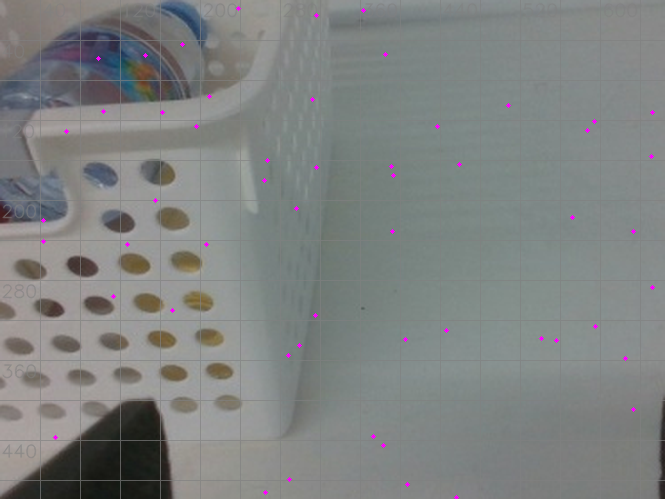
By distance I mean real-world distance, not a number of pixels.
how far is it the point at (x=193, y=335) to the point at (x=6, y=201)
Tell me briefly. Best guess: 0.09 m.
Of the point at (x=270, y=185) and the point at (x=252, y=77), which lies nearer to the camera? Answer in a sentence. That would be the point at (x=252, y=77).
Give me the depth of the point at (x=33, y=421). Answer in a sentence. I'd estimate 0.31 m.
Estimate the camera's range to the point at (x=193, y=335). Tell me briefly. 0.27 m, roughly.
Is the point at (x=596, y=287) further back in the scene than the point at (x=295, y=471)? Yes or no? yes
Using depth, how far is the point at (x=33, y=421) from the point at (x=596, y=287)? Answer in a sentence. My estimate is 0.23 m.
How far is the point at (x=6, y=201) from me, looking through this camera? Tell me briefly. 0.30 m.
